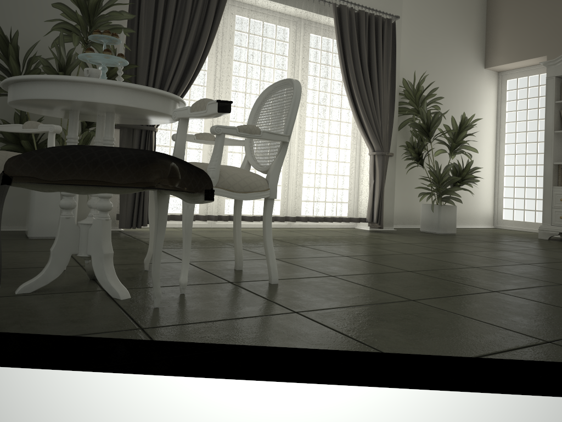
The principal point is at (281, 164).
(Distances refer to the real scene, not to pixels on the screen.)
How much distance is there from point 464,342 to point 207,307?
91 centimetres

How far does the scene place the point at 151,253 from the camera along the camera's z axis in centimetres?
253

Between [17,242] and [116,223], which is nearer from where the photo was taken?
[17,242]

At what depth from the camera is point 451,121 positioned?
20.8 ft

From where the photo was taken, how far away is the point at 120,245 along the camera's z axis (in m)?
3.42

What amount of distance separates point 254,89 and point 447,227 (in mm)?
2960

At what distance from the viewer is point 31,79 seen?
1.74m

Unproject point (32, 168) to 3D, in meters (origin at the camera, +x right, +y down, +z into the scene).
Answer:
(-0.80, 0.01, 1.55)

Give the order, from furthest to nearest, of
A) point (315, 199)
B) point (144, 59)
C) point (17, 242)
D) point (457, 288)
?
1. point (315, 199)
2. point (144, 59)
3. point (17, 242)
4. point (457, 288)

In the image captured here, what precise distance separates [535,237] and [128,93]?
5.99 meters

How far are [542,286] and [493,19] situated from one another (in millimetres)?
6010

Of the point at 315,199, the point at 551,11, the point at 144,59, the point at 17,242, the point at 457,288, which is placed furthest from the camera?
the point at 551,11

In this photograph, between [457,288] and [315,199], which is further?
[315,199]

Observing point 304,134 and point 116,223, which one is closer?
point 116,223

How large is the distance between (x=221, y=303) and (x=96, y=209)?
0.71 m

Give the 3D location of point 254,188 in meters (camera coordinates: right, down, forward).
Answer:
(-0.12, 0.11, 2.27)

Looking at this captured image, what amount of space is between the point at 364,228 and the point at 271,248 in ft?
12.7

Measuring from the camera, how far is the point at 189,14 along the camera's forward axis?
14.9ft

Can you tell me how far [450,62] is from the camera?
23.8 feet

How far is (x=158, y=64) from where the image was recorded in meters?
4.39

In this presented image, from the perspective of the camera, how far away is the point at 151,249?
2527 mm

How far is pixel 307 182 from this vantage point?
5.41 m

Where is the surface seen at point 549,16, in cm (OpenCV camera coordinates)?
(376, -208, 679)
